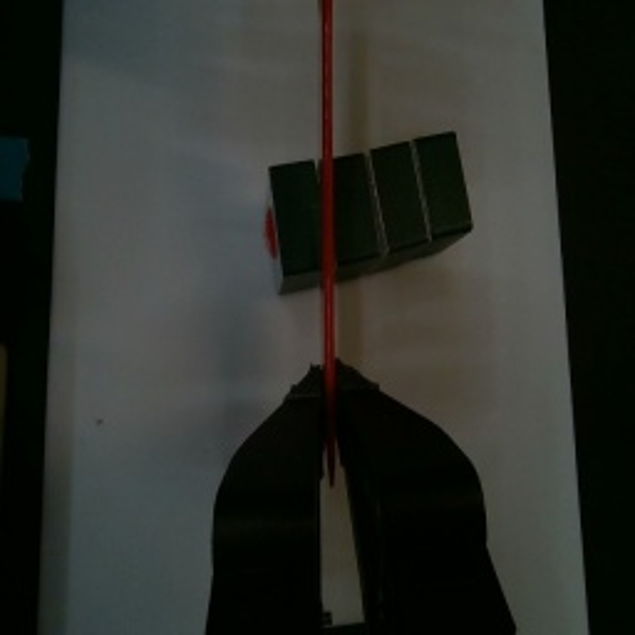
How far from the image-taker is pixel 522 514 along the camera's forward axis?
0.632 ft

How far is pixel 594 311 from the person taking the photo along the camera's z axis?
0.210m

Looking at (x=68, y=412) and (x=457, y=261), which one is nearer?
(x=68, y=412)

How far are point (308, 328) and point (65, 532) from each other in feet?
0.425

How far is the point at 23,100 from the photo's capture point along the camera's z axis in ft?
0.625

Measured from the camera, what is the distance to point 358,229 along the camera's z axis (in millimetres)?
161

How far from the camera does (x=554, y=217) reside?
216 millimetres

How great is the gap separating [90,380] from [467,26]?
0.827ft

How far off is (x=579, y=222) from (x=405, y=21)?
13.2cm

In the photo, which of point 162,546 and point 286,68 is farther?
point 286,68

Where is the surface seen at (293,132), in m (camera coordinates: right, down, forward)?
(-0.014, -0.074, 0.203)

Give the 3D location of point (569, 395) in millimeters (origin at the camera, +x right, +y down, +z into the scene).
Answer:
(134, 31, 204)

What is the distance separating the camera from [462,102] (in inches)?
8.57

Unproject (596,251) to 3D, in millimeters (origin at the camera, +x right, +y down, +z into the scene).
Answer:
(156, -28, 213)

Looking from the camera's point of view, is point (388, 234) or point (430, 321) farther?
point (430, 321)

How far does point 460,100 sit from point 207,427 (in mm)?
192

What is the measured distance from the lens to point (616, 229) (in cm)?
21.4

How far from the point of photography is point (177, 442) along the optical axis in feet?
0.584

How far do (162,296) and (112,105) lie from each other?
0.265 feet

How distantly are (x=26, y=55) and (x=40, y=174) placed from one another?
0.049 metres

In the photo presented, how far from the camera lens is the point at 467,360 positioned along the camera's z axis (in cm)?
20.0
